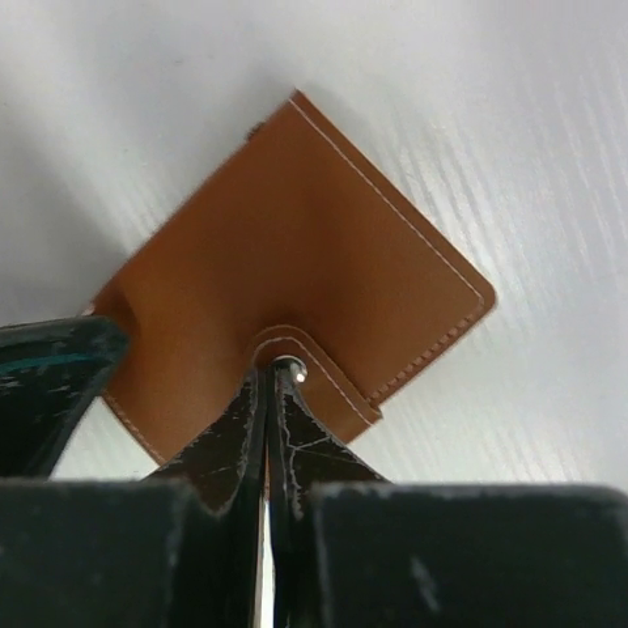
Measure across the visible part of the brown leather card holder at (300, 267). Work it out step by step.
Physical span: about 10.4 cm
Edge pixels: (144, 446), (400, 193)
Apparent span = sqrt((400 - 144)^2 + (446 - 193)^2) = 360 px
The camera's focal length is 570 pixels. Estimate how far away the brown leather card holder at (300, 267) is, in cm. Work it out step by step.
Distance = focal length * physical span / apparent span = 570 * 10.4 / 360 = 16.5 cm
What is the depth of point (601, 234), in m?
0.159
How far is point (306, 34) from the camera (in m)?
0.152
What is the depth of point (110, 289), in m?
0.167
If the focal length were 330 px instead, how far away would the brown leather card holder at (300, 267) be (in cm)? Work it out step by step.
Distance = focal length * physical span / apparent span = 330 * 10.4 / 360 = 9.5 cm
